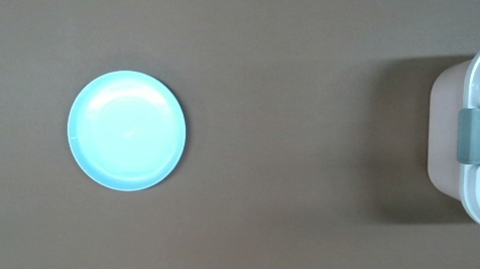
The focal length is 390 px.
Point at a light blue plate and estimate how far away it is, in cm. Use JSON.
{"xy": [126, 124], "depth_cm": 61.7}
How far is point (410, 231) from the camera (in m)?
0.62
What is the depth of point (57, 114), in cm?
62.4
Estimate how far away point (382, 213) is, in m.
0.62
